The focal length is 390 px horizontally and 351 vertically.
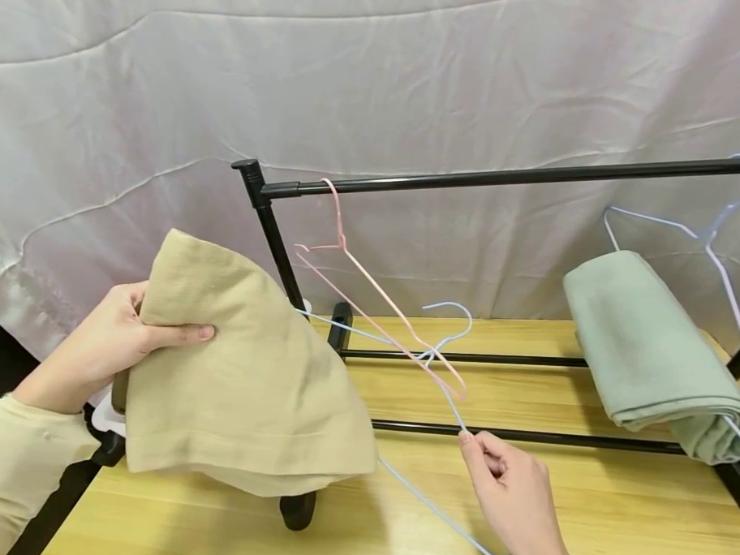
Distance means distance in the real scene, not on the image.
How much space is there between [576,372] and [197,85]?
2.668 ft

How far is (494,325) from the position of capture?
818 millimetres

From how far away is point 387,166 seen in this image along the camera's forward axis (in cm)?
61.8

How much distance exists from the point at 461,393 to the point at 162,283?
30.3cm

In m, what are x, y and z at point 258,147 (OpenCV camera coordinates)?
(-0.178, -0.229, 0.599)

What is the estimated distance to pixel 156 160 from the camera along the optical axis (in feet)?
2.079

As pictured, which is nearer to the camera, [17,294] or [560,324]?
[17,294]

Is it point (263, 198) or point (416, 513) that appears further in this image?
point (416, 513)

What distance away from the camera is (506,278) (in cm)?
76.2

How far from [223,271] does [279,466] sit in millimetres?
212

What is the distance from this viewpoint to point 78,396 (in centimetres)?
29.1

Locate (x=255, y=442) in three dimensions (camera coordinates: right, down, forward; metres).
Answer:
(-0.109, 0.173, 0.360)

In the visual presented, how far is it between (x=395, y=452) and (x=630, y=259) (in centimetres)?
45.9

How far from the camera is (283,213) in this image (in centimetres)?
69.0

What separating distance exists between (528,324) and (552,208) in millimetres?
281

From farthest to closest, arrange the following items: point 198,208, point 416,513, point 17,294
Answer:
point 198,208 → point 416,513 → point 17,294

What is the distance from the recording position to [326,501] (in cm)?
54.0

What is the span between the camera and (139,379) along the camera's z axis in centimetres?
32.9

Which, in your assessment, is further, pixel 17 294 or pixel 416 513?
pixel 416 513

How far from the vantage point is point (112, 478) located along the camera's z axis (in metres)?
0.570

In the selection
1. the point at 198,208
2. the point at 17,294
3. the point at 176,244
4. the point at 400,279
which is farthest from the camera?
the point at 400,279

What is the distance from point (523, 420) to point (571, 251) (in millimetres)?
326

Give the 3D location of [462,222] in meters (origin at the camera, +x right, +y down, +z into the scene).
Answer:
(0.158, -0.105, 0.685)
